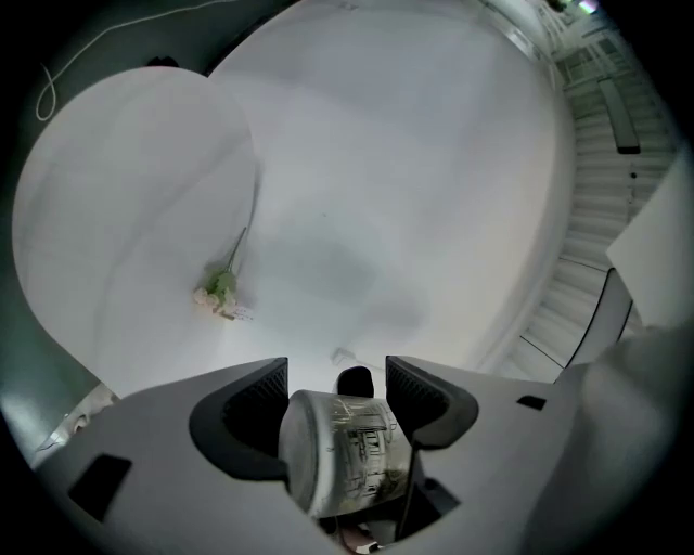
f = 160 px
Question: depth of point [466, 284]
Answer: approx. 669 mm

Question: Give the depth of point [233, 181] relative to the camera.
Answer: approx. 311 mm

Question: From where this photo was taken, how far away is point [325, 183]?
Answer: approx. 522 mm

Question: Is point [464, 239] more in the foreground than point [382, 152]? Reply YES or NO.
Answer: NO

Question: Assess if point [298, 209] is at a larger distance from the camera than point [390, 325]. Reply YES or NO.
Answer: NO

Question: How far off is point [390, 325] from point [233, 181]?
Answer: approx. 738 mm

